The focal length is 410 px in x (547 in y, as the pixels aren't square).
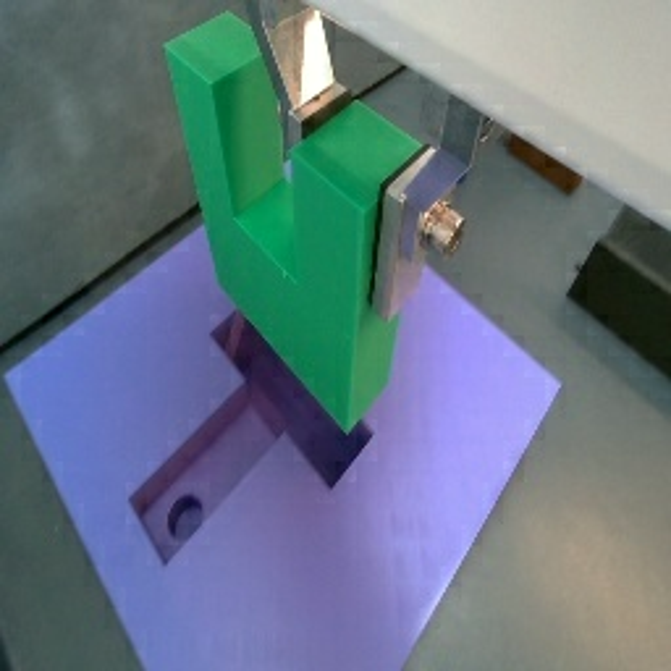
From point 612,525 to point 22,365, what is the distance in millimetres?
366

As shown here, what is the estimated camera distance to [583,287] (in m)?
0.331

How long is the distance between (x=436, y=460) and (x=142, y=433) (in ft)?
0.516

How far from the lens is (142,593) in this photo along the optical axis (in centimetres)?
18.4

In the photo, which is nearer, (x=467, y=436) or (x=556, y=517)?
(x=467, y=436)

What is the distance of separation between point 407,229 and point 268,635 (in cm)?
14.4

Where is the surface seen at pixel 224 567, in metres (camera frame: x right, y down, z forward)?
(-0.048, 0.080, 0.191)

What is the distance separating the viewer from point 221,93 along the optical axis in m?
0.150

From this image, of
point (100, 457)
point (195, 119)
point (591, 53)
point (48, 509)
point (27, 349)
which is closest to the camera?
point (591, 53)

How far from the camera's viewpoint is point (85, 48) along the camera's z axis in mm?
316

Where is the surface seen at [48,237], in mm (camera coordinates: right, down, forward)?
(-213, -58, 310)

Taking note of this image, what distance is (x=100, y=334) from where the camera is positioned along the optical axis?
247 millimetres

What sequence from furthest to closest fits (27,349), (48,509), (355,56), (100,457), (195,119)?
(355,56) > (27,349) > (48,509) > (100,457) > (195,119)

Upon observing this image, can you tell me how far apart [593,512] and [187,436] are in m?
0.254

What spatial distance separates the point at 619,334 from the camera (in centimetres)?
32.4

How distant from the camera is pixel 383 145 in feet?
0.421

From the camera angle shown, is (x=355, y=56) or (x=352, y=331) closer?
(x=352, y=331)

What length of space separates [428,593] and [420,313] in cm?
12.5

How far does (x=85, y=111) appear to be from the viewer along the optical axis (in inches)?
12.53

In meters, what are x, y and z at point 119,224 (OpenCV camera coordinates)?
(-0.172, -0.071, 0.337)

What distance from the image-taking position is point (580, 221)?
0.388 meters

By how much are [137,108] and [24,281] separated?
135mm

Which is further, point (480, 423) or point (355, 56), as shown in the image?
point (355, 56)
